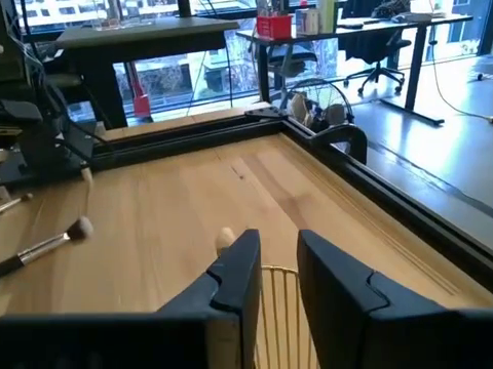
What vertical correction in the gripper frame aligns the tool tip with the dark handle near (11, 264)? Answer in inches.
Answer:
down 5.0
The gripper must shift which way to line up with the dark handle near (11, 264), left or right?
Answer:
left
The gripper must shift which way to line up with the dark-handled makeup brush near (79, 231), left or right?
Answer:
left
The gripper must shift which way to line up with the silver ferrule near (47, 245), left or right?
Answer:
left
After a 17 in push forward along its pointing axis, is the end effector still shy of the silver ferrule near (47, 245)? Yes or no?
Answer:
No
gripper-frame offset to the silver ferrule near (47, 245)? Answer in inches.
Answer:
left 8.6, down 4.8, forward 7.8
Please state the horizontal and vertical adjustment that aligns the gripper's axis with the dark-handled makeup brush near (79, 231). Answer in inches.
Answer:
left 7.6, down 4.5
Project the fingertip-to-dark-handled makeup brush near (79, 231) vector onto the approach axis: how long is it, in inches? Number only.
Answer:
8.4
